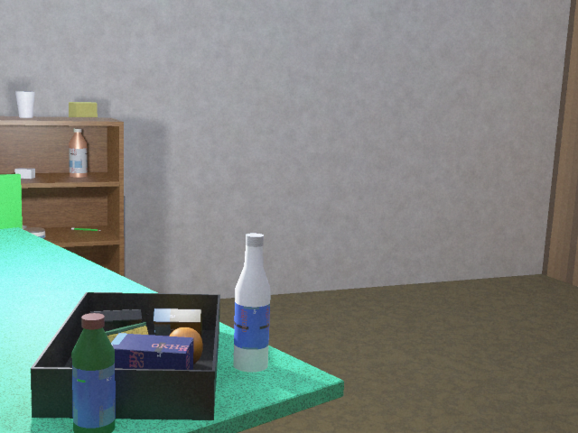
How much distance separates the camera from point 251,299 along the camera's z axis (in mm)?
1177

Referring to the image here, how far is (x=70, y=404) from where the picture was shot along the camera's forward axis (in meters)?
1.00

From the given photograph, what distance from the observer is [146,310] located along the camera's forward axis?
1.37 meters

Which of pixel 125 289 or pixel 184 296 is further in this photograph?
pixel 125 289

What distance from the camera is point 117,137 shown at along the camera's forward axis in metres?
2.62

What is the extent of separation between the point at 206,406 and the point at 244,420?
7.1cm

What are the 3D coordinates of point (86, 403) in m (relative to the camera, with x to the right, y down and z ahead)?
(-0.272, 0.251, 0.940)

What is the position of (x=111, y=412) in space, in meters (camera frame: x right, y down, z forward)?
(-0.243, 0.269, 0.963)

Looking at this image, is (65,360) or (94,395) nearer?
(94,395)

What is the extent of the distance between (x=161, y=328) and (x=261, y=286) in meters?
0.24

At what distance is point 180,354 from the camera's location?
1059 millimetres

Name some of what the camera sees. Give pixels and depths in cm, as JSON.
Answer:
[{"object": "box", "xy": [176, 320], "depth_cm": 127.8}]

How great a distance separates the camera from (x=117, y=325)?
122.6 cm

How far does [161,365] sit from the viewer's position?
1.06 metres

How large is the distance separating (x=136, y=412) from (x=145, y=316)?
378mm

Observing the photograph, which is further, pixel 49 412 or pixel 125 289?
pixel 125 289

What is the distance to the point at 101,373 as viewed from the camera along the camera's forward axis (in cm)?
93.9

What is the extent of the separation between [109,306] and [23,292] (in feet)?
1.11
